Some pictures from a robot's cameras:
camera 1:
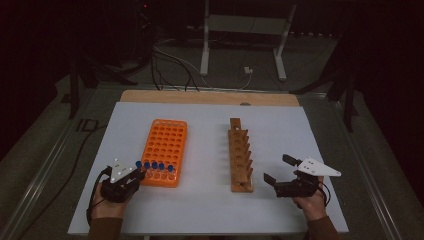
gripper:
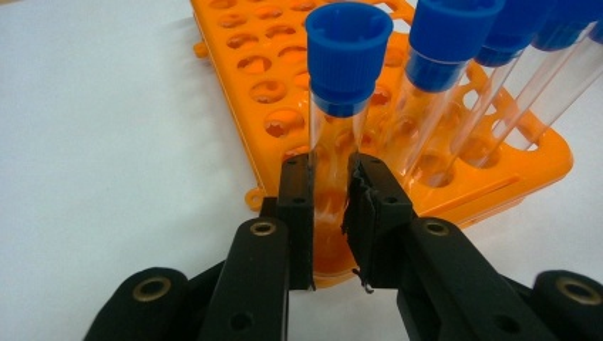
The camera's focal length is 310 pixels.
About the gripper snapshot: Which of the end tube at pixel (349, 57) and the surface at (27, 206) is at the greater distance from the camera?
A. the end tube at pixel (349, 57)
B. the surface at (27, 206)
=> B.
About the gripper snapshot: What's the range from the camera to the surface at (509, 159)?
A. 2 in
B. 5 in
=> B.
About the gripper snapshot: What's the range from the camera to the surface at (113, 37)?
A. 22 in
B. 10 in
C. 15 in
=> B.
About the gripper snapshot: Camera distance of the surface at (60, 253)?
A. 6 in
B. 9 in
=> A.
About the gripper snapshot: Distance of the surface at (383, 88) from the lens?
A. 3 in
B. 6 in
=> B.
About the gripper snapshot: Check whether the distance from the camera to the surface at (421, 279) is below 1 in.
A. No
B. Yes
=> A.
